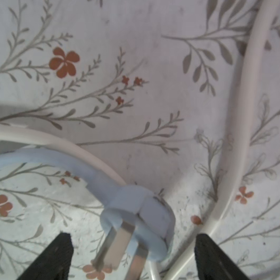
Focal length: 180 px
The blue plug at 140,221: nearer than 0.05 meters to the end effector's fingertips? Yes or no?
yes
